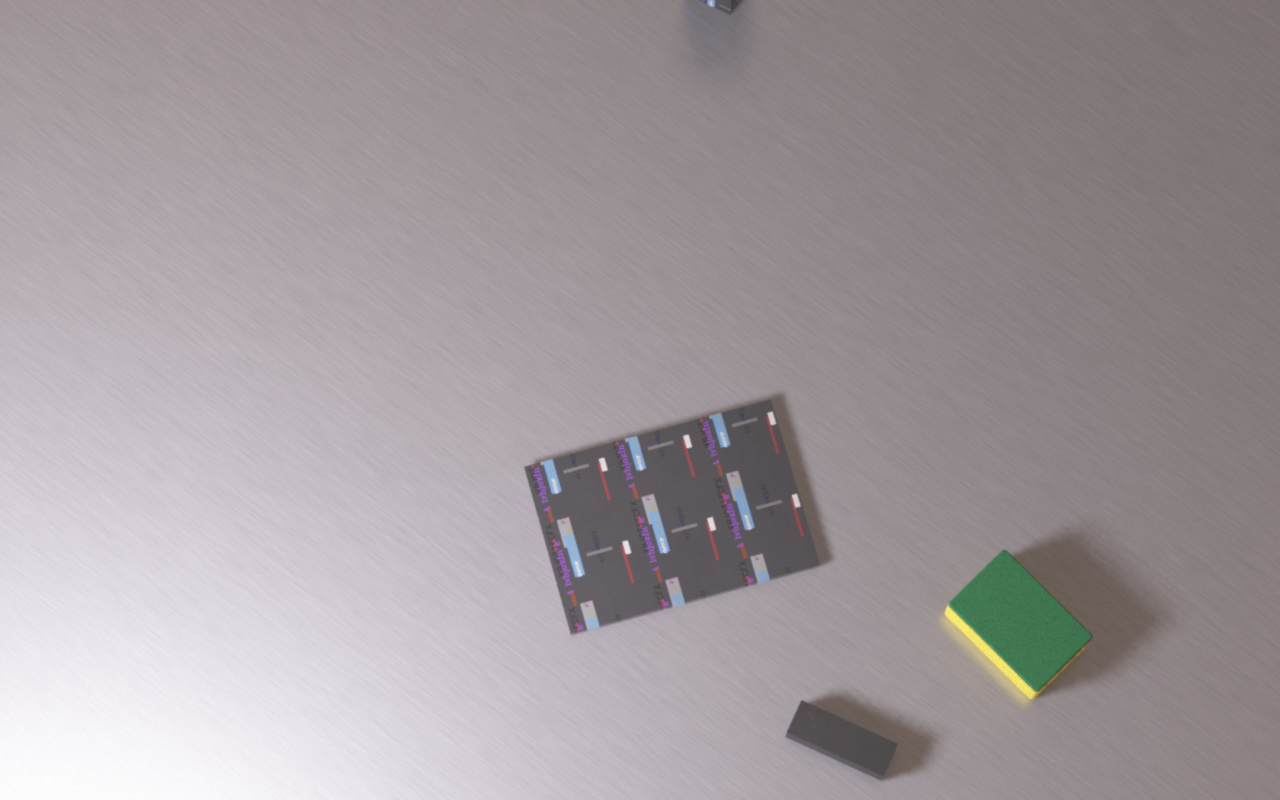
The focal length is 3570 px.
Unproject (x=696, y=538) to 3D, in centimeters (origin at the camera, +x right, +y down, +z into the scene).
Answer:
(4.3, 10.6, 272.5)

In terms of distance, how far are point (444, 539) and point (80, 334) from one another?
328 millimetres

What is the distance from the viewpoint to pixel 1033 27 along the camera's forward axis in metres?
2.831

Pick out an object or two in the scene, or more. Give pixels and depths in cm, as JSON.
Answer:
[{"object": "sponge", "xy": [1018, 624], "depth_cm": 267.6}]

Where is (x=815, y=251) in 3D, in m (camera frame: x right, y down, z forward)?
(0.137, -0.116, 2.788)

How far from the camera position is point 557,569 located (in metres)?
2.720

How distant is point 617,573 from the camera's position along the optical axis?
8.921 feet

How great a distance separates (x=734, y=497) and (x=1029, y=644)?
0.826ft

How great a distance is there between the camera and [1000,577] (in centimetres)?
268.5

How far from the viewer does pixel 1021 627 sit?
267.5cm

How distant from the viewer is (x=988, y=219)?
9.166 feet

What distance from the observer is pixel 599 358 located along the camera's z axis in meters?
2.769

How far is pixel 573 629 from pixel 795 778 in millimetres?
202

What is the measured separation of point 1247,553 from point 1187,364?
155 mm

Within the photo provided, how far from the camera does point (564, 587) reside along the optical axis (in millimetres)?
2717
